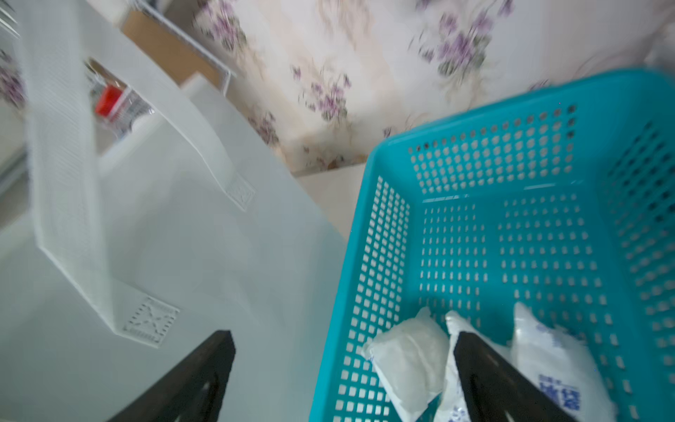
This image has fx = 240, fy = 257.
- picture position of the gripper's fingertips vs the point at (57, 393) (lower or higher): Higher
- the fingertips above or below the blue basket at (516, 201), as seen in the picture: Below
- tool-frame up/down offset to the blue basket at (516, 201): Down by 0.035 meters
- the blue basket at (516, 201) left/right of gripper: Right
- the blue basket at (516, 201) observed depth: 0.295 meters
